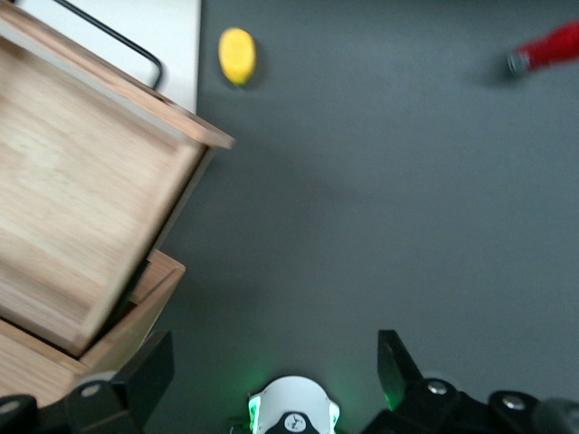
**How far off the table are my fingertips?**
The drop is 49.1 centimeters.

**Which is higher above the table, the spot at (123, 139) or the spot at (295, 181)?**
It's the spot at (123, 139).

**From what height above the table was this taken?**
The camera is at 63.1 centimeters.

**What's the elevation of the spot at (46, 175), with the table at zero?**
It's 28.4 centimeters up.

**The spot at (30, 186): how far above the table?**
It's 28.5 centimeters up.

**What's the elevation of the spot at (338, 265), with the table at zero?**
Its height is 0.0 centimeters.

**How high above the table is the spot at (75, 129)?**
It's 28.2 centimeters up.

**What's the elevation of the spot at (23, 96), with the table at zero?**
Its height is 27.9 centimeters.

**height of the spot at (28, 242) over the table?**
Its height is 29.2 centimeters.

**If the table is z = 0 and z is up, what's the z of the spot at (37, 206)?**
It's 28.7 centimeters up.

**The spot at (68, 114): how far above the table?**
Its height is 28.1 centimeters.

